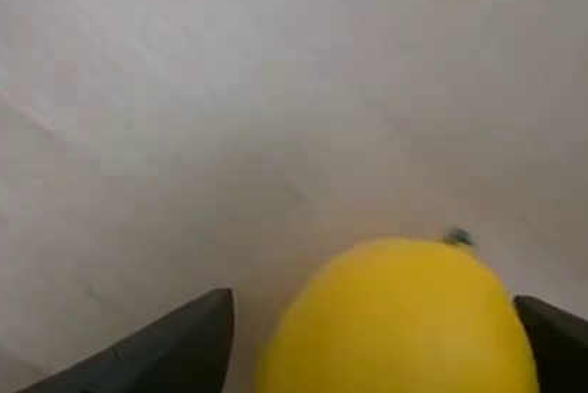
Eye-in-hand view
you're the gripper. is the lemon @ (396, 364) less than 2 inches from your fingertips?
yes
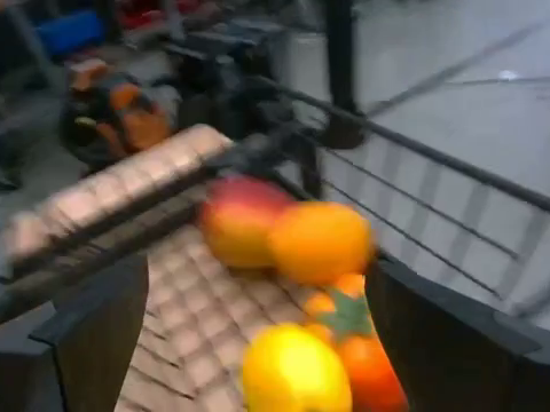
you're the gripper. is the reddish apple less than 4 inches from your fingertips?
no
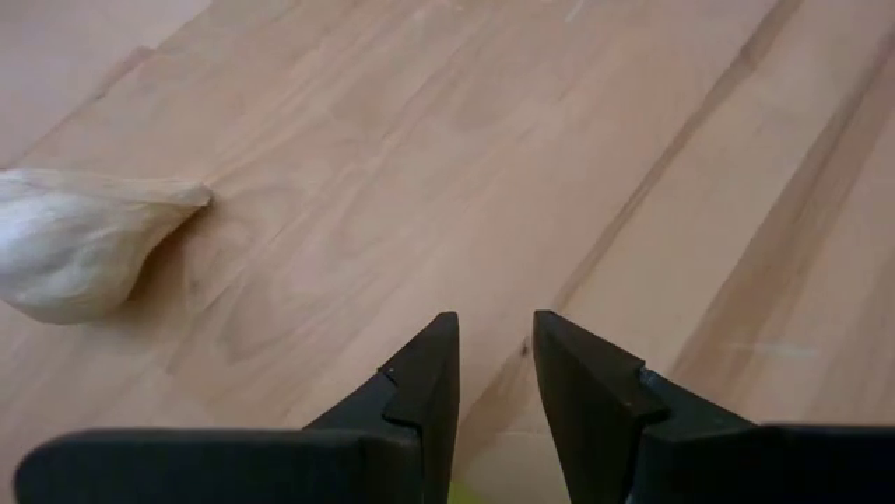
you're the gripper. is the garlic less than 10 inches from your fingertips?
yes
